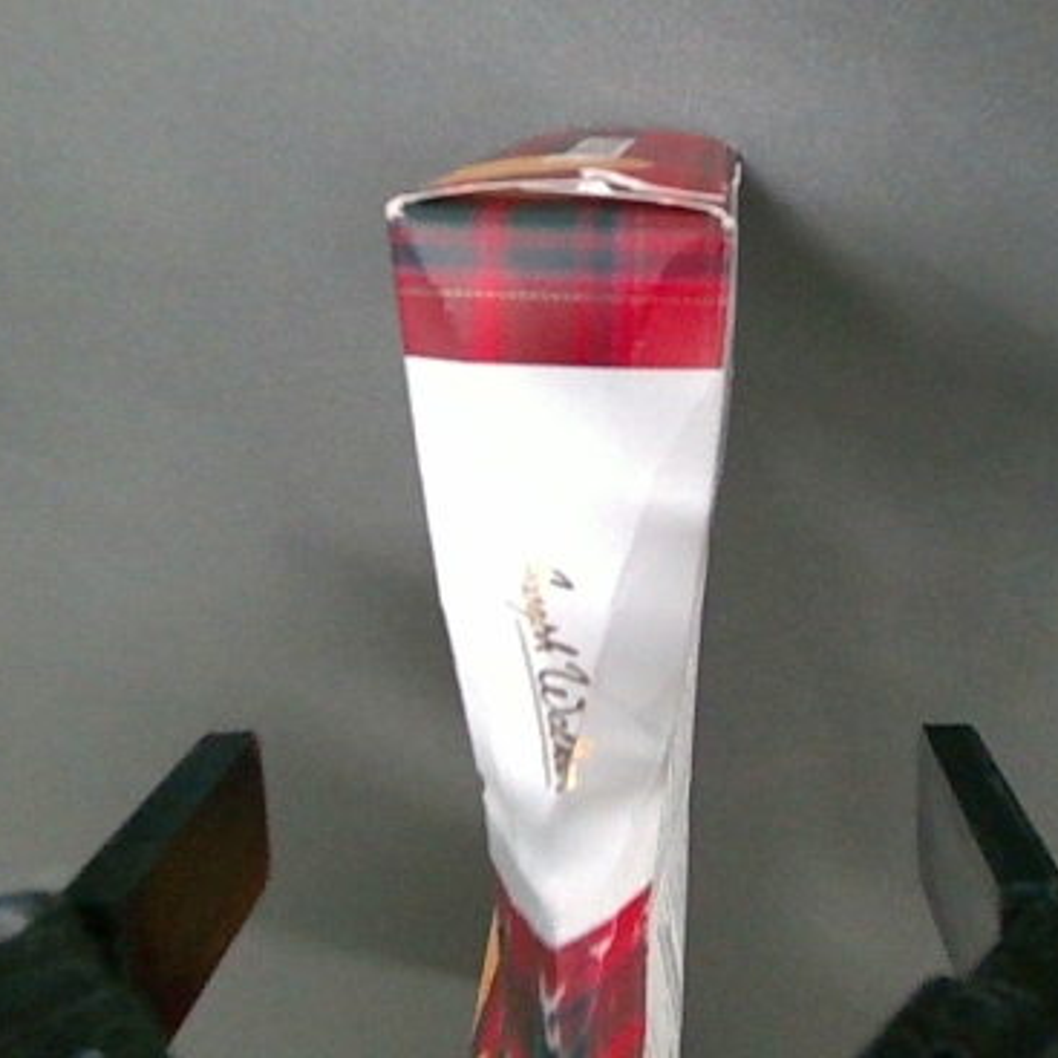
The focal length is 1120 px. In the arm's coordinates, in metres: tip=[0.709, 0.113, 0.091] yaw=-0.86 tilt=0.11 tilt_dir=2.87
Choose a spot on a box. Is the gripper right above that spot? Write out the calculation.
Box: at (569, 508)
Going straight down, the gripper lands at: (582, 739)
Offset right in the picture ≈ 0.004 m
Offset up in the picture ≈ 0.044 m
Picture right, in the arm's axes = (cos(yaw), sin(yaw)) = (cos(-0.86), sin(-0.86)) = (0.652, -0.758)
Picture up, in the arm's axes = (-sin(yaw), cos(yaw)) = (0.758, 0.652)
Move = offset right · picture right + offset up · picture up = 0.004 · (0.652, -0.758) + 0.044 · (0.758, 0.652) = (0.036, 0.026) m
New position = tip + move = (0.709, 0.113) + (0.036, 0.026) = (0.745, 0.139) m
Length of the move = √(0.036² + 0.026²) = 0.044 m
Lined up (within 0.02 m)? 0.044 ≥ 0.02, so no
